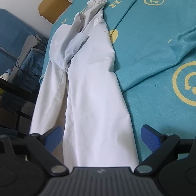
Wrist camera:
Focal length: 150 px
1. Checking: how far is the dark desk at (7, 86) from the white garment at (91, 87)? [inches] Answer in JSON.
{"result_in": 30.0}
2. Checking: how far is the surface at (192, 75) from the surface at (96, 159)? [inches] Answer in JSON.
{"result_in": 7.8}
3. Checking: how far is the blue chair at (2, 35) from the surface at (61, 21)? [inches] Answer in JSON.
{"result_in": 30.3}
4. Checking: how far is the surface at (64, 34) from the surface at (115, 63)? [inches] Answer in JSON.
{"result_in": 10.5}
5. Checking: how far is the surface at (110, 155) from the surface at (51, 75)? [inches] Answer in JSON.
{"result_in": 12.5}
